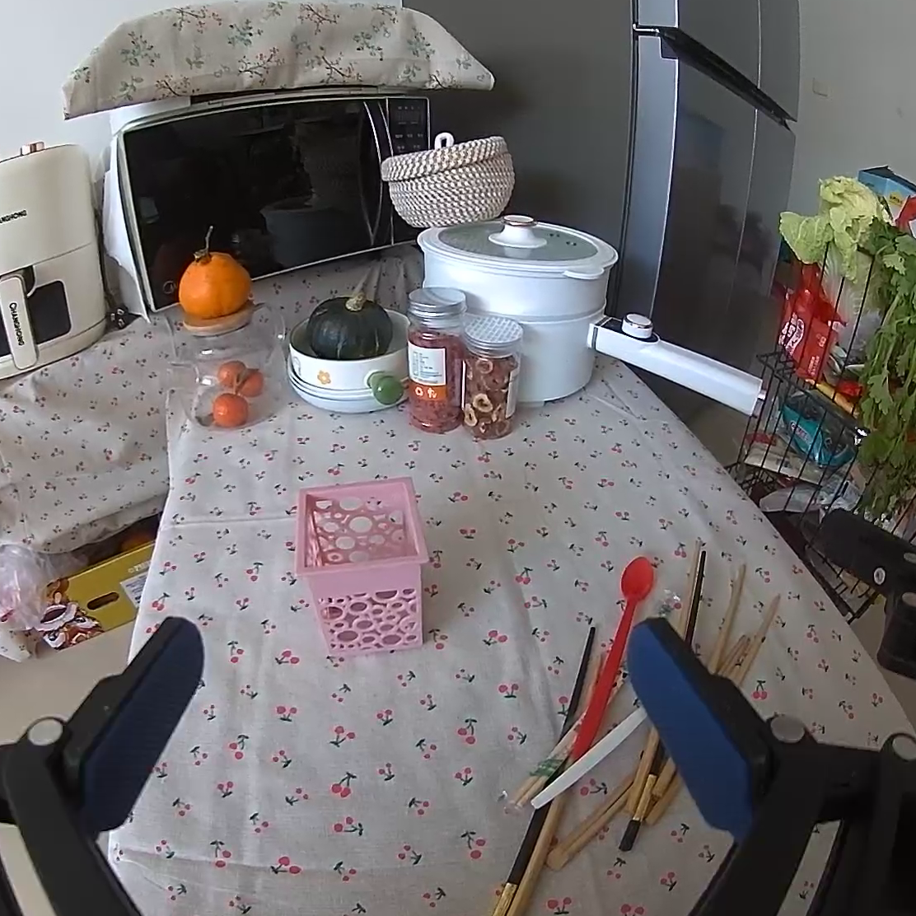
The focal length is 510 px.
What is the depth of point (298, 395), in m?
0.61
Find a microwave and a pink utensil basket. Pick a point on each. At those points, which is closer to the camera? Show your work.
Microwave: at (273, 171), depth ≈ 55.4 cm
Pink utensil basket: at (351, 599), depth ≈ 30.6 cm
Compare the depths: 30.6 < 55.4
Answer: pink utensil basket
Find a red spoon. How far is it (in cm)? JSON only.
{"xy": [639, 577], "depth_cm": 38.3}
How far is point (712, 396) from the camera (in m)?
0.47
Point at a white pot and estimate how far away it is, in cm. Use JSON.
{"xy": [539, 275], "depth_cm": 46.5}
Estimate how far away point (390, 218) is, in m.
0.70
